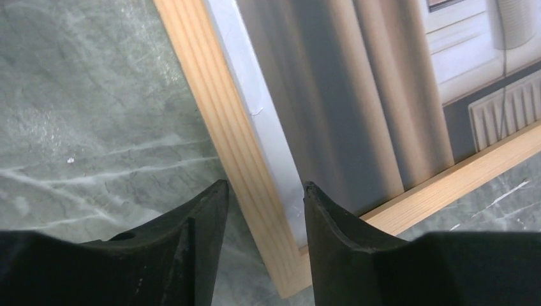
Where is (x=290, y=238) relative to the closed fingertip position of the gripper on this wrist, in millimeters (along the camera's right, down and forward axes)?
(14, 29, 2)

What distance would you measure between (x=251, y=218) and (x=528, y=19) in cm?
23.4

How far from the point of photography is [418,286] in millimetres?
36

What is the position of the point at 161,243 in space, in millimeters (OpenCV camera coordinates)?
(-27, 22, 65)

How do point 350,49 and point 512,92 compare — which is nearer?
point 350,49

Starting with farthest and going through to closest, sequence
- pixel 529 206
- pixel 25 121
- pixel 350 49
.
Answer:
pixel 529 206
pixel 350 49
pixel 25 121

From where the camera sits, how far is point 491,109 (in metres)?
0.20

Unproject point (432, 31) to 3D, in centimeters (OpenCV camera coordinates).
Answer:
(9.8, -7.5, 17.1)

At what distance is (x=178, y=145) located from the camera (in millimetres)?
146

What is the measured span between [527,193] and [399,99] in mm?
175

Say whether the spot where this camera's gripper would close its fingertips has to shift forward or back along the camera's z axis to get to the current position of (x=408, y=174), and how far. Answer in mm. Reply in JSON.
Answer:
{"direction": "forward", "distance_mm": 32}

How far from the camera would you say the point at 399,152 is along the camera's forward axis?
0.18m

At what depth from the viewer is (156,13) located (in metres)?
0.13

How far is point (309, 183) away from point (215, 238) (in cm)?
5.2

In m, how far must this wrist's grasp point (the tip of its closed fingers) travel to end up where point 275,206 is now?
0.01

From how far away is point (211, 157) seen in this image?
152mm

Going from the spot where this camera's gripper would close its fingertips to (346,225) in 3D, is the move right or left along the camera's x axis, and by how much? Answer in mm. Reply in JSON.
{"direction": "right", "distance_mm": 27}

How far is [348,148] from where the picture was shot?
0.17 metres

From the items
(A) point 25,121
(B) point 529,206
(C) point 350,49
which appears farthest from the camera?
(B) point 529,206

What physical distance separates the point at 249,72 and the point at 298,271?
112 millimetres

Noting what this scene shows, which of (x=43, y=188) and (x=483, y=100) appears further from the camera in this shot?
(x=483, y=100)

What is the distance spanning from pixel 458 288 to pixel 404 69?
165 millimetres

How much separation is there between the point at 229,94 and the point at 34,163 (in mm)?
96

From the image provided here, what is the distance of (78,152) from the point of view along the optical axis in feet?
0.43

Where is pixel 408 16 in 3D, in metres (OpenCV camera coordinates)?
(0.080, -0.081, 0.164)

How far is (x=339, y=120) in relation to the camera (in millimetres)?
160
